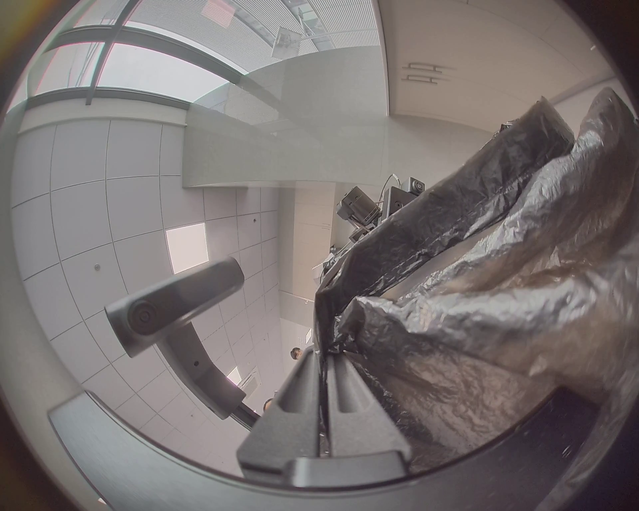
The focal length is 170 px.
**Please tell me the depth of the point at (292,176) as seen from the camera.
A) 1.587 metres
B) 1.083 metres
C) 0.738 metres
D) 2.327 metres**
B) 1.083 metres

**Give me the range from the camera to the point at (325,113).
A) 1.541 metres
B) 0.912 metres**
B) 0.912 metres

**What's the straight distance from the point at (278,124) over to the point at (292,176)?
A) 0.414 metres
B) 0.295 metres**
A) 0.414 metres

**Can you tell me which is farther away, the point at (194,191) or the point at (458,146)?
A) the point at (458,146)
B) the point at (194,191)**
B) the point at (194,191)

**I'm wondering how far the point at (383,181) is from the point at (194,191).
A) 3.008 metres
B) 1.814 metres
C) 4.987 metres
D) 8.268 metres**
B) 1.814 metres

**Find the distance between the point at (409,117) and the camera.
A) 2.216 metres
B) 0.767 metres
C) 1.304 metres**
B) 0.767 metres

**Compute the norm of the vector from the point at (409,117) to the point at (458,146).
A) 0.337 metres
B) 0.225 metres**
A) 0.337 metres

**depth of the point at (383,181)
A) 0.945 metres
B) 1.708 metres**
A) 0.945 metres

